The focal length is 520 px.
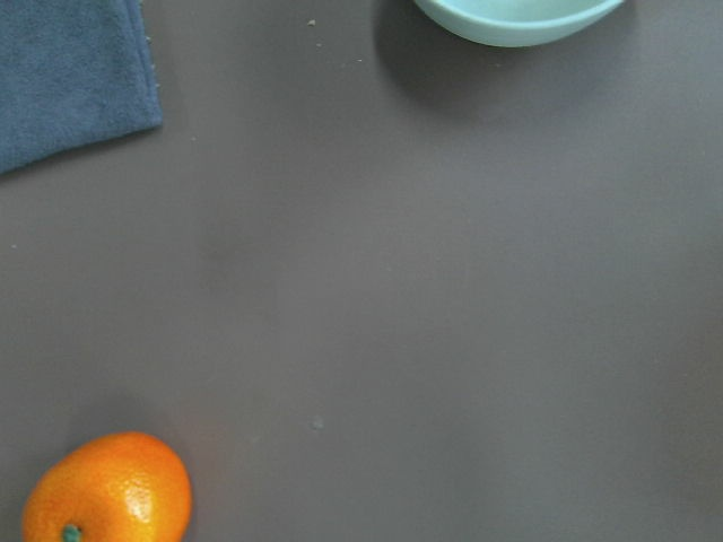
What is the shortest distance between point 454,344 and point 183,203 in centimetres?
16.9

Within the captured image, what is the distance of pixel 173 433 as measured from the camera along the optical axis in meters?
0.286

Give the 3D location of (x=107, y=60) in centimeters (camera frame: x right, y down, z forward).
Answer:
(-14.4, -11.8, 29.4)

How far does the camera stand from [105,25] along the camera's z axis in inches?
11.63

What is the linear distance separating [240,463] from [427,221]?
6.45 inches

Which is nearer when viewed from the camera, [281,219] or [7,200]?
[281,219]

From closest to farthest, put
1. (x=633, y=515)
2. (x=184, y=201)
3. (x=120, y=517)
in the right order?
(x=120, y=517) < (x=633, y=515) < (x=184, y=201)

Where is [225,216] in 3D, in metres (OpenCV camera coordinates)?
(-0.077, -0.030, 0.291)

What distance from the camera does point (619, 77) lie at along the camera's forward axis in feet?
0.887

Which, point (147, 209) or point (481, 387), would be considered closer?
point (481, 387)

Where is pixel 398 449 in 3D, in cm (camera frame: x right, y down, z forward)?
(1.8, 9.4, 27.1)

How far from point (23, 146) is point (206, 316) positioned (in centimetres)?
14.3

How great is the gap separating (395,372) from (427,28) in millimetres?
186

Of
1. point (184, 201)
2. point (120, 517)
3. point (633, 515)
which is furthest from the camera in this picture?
point (184, 201)

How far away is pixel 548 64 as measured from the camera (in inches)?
10.83

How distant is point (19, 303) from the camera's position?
0.994ft

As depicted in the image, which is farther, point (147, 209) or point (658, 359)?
point (147, 209)

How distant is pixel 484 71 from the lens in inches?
10.98

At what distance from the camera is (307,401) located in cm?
27.8

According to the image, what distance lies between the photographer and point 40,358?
299mm

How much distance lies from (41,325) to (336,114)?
0.681 ft

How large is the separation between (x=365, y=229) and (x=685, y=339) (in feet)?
0.555

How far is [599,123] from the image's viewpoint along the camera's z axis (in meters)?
0.270
